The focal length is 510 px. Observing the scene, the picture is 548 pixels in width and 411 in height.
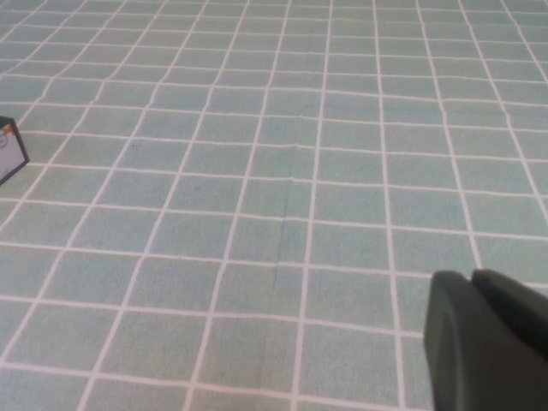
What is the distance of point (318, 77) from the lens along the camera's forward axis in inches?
18.35

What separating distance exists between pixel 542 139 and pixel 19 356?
1.236 ft

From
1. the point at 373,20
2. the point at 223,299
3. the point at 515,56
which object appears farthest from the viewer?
the point at 373,20

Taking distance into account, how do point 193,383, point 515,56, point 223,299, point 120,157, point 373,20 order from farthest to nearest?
point 373,20 → point 515,56 → point 120,157 → point 223,299 → point 193,383

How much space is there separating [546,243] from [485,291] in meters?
0.240

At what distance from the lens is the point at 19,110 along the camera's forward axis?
0.430 meters

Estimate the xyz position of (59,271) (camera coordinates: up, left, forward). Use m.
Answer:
(-0.034, 0.118, 0.296)

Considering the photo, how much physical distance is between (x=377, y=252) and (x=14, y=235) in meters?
0.220

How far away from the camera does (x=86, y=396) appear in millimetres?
238

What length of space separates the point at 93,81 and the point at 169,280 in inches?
10.04

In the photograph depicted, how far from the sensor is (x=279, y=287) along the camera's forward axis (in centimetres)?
28.4

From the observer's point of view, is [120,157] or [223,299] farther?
[120,157]

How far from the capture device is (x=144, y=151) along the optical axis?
15.11 inches

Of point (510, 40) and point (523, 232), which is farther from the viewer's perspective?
point (510, 40)

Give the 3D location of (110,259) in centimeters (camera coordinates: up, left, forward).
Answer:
(-2.8, 9.1, 30.1)

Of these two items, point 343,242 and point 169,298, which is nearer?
point 169,298

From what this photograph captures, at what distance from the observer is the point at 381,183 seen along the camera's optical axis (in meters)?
0.351

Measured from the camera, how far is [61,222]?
1.072ft

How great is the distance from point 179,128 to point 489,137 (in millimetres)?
237

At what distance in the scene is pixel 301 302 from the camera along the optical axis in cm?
27.5

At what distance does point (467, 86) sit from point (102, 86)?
319 millimetres

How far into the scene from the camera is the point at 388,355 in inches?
9.91

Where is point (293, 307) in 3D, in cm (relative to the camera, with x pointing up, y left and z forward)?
(-5.1, -1.4, 27.3)
